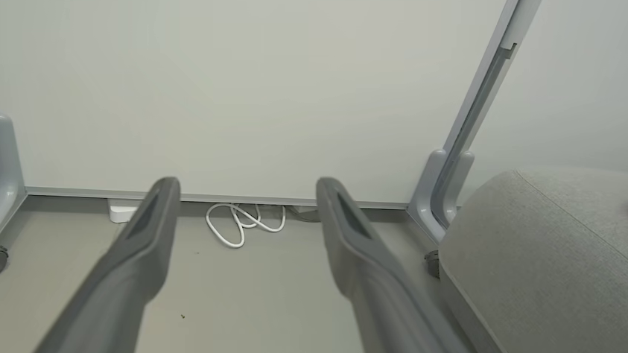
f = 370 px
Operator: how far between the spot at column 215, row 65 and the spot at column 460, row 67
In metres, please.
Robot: about 0.520 meters
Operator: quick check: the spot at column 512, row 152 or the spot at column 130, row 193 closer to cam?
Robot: the spot at column 130, row 193
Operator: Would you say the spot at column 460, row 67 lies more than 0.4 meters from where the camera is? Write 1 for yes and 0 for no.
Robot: 1
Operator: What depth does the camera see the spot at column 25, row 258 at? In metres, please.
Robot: about 0.640 meters
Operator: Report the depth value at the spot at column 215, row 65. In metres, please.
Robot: about 0.675 meters
